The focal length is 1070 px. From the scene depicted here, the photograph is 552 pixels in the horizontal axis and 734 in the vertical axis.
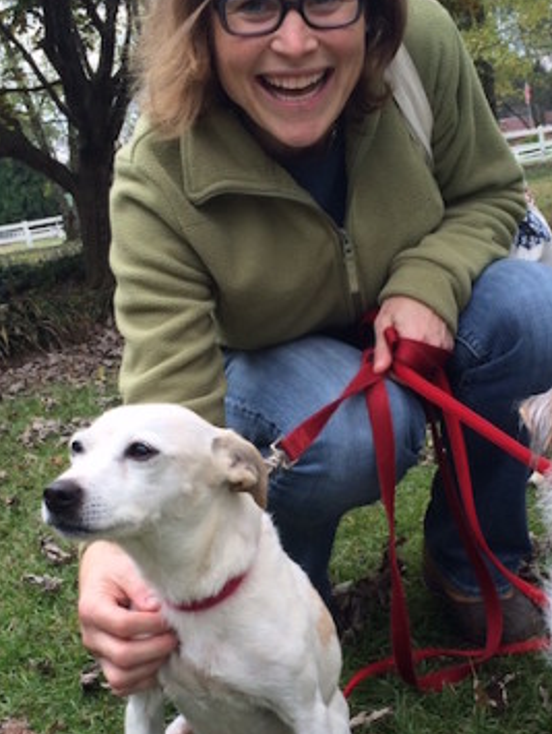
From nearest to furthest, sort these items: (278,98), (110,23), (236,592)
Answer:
(236,592) < (278,98) < (110,23)

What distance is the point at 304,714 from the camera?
2369 mm

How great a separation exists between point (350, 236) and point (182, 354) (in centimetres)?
65

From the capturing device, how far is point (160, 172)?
307 centimetres

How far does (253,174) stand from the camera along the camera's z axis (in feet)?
9.83

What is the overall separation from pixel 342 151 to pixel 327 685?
5.23 ft

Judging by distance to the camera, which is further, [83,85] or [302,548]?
[83,85]

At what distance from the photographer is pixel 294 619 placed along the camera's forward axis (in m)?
2.39

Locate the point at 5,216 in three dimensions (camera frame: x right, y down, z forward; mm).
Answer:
(-12537, -6914, 50779)

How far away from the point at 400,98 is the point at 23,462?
376cm

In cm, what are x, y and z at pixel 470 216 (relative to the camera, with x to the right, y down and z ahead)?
(63, -48, 349)

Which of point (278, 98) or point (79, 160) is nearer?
point (278, 98)

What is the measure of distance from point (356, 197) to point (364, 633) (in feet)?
5.15

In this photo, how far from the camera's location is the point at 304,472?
3145mm

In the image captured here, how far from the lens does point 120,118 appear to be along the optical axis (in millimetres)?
13183

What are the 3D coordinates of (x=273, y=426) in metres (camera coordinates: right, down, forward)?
(-0.01, 0.18, 3.25)

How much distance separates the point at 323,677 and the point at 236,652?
12.4 inches

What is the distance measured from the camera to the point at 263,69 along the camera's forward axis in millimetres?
2897

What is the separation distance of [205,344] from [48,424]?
431cm

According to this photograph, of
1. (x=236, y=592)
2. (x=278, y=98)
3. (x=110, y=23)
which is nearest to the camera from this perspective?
(x=236, y=592)

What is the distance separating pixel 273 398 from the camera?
327 cm

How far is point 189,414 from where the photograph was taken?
7.91 ft

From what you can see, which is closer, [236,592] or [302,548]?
[236,592]
